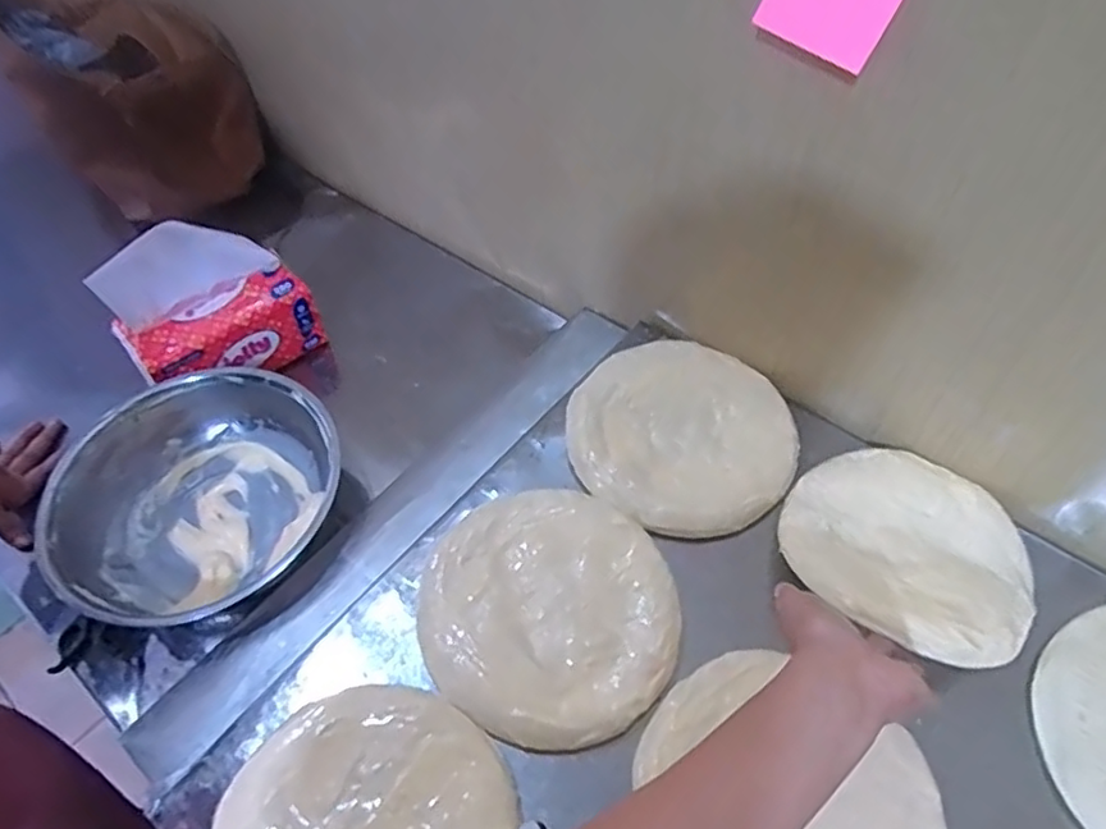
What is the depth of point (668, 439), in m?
0.664
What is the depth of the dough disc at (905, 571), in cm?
58.7
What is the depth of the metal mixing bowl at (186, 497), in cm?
71.7
